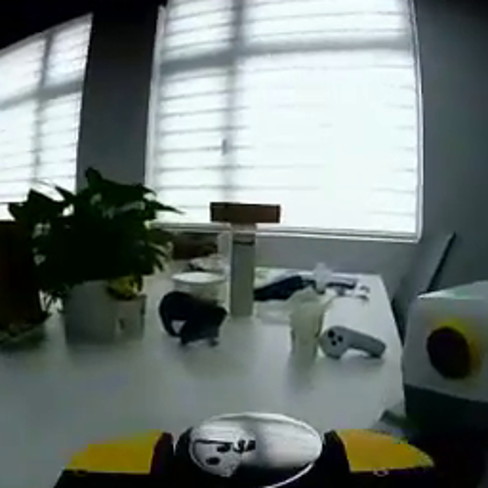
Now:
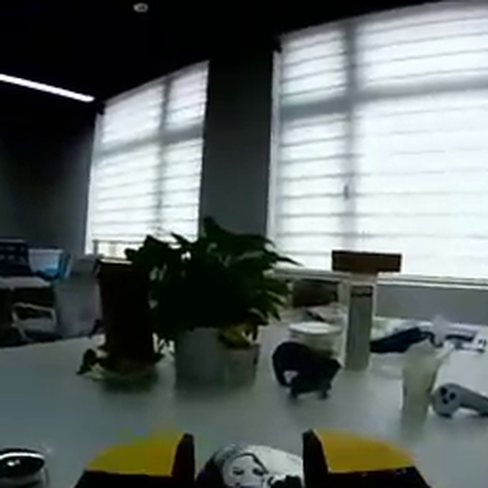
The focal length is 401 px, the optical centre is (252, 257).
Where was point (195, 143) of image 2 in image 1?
[74, 98]
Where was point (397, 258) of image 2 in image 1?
[276, 209]
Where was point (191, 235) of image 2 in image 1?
[72, 189]
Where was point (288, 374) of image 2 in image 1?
[176, 324]
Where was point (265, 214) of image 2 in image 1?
[143, 167]
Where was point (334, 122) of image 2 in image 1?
[217, 77]
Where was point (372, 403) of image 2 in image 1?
[261, 347]
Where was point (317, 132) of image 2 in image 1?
[199, 86]
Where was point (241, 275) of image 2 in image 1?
[124, 226]
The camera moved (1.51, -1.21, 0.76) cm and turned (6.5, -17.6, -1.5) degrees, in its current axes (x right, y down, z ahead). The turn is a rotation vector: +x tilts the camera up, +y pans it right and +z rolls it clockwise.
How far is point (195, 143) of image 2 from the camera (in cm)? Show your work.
Same point in image 1: (74, 98)
Lens distortion: too large to triangulate
Depth by eye ≈ 315.6 cm
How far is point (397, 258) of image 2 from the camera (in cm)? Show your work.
Same point in image 1: (276, 209)
Lens distortion: too large to triangulate
Depth by eye ≈ 169.6 cm
